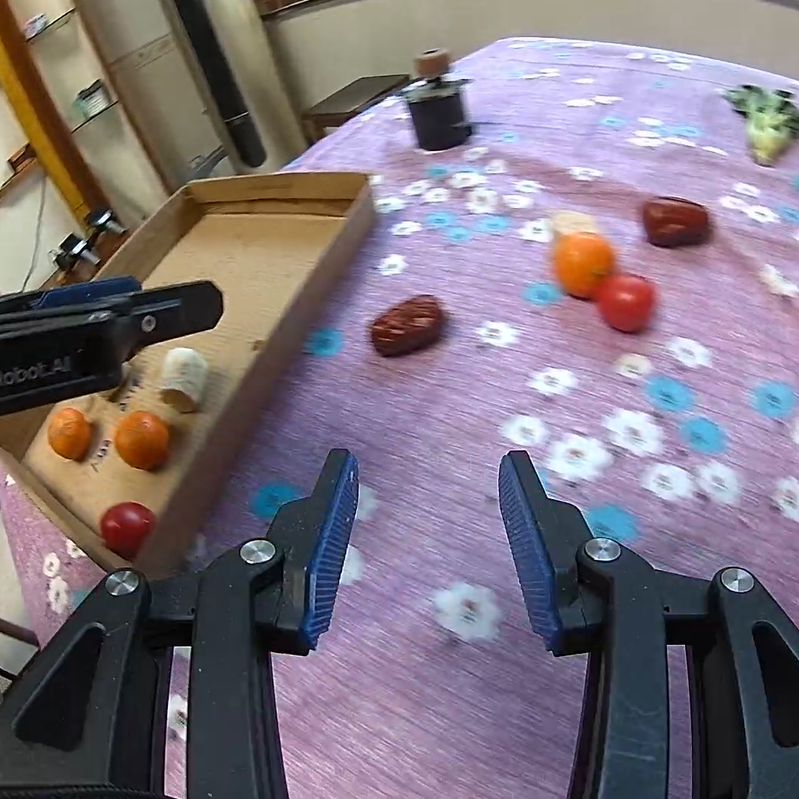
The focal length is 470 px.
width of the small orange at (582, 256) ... 3.3 cm.
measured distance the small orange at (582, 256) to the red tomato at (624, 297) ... 3.3 cm.
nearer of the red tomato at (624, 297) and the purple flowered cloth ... The purple flowered cloth.
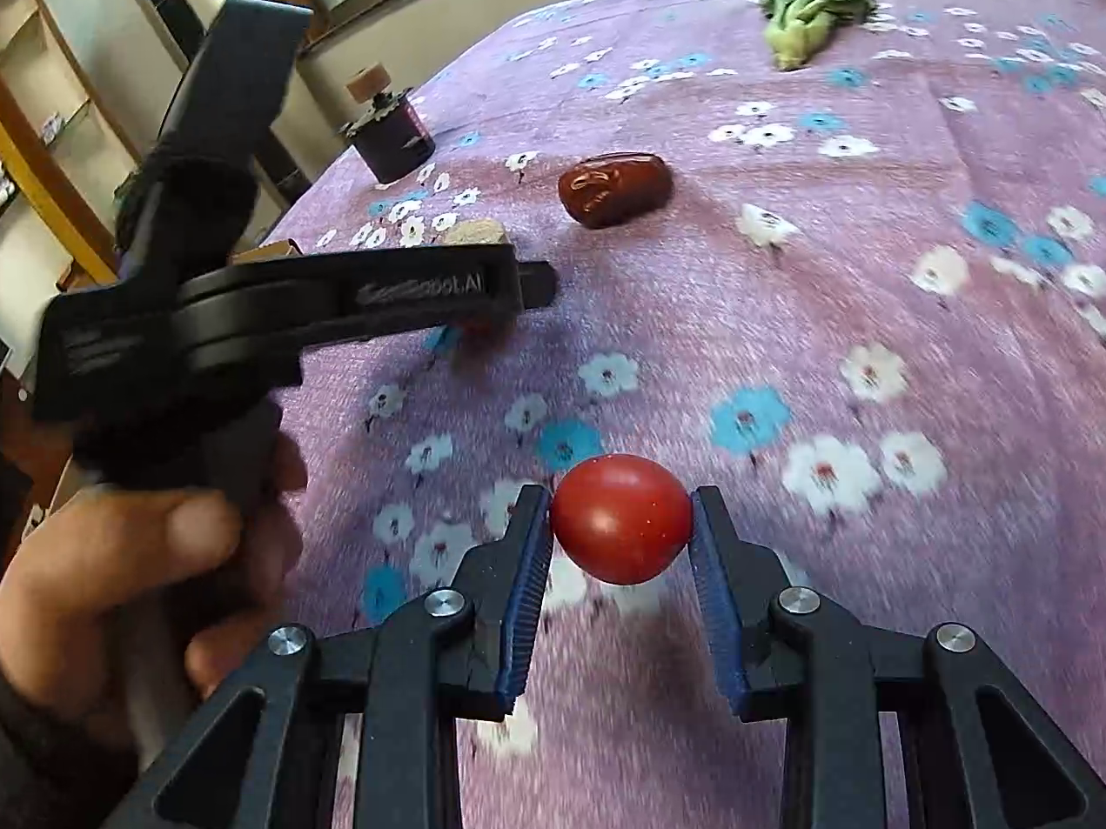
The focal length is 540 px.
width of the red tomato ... 2.9 cm.
